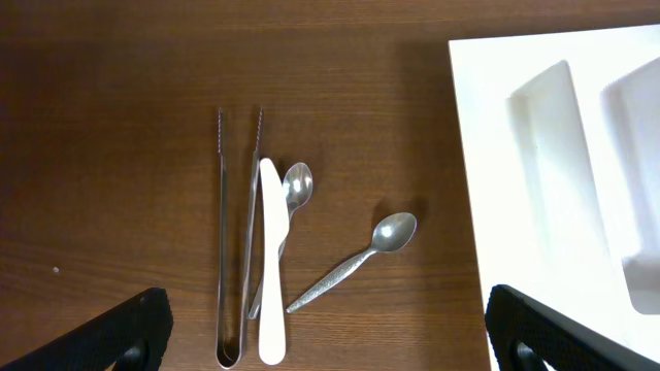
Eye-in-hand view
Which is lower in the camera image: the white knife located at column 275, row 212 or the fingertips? the fingertips
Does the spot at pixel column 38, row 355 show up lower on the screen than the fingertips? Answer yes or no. yes
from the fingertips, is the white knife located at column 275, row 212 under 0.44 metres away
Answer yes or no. yes
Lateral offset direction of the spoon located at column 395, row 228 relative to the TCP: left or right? right
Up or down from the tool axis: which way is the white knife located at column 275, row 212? down
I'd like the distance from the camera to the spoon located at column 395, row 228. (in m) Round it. 0.28
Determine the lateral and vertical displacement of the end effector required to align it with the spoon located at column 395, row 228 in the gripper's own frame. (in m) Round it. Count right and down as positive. (0.05, 0.08)
